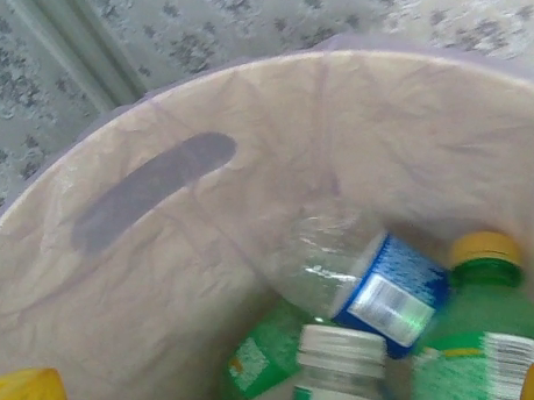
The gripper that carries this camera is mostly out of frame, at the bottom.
I'm aiming for the blue-labelled bottle at (382,290): left or right from here?
Right.
Gripper needs to face the bin at (290,127). What's the shift across and up/down?
Right: 0.0 centimeters; up: 2.0 centimeters.
How far does the white-capped bottle at (337,388) sit to either side of the jaws?
Right: 2.2 centimeters.
Advance the TCP 17 centimeters along its approach direction: would it remain short of the blue-labelled bottle at (382,290)? True or false?
False.
how much further does the gripper need to advance to be level with the bin at (290,127)
14.0 centimeters.
would 6 centimeters of forward travel leave the gripper short of the white-capped bottle at (337,388)
True or false?
True.
